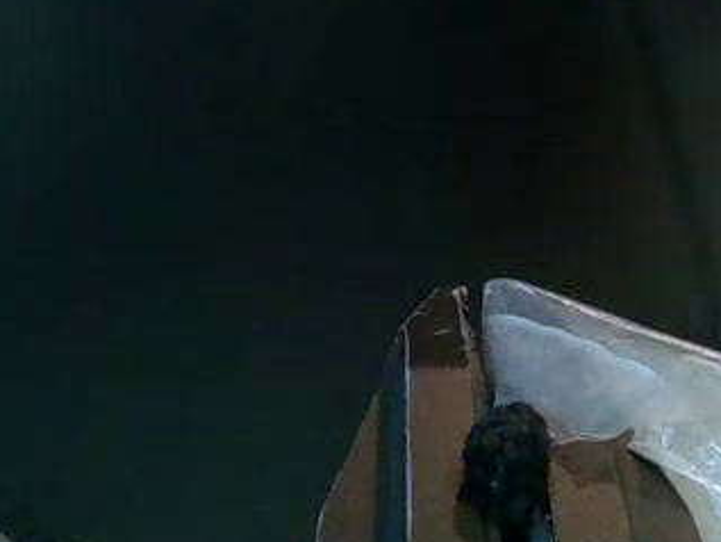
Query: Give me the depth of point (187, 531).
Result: 93.4cm
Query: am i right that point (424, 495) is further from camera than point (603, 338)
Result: no
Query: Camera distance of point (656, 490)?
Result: 7.7cm
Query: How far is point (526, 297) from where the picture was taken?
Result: 10.8cm
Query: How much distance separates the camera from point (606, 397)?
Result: 9.7cm
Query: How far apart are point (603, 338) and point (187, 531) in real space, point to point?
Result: 88.5cm
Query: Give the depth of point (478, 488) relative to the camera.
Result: 7.6cm
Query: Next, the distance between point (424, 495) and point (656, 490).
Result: 2.0cm
